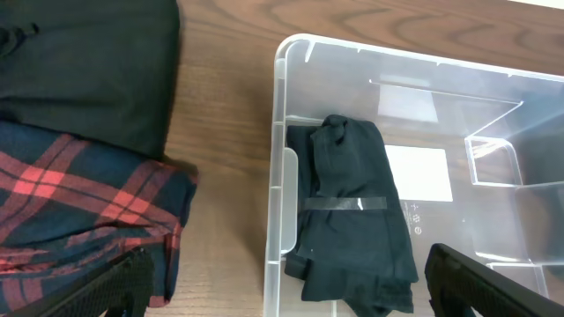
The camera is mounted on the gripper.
Q: Measured only along the gripper's pointing direction, how far away from the fingertips is the black garment at (x=353, y=219)? Answer in centimeters.
A: Around 17.0 centimetres forward.
Q: How far must the arm move sideways so the gripper is aligned with the black garment at (x=353, y=219)? Answer in centimeters.
A: My estimate is 7.3 centimetres right.
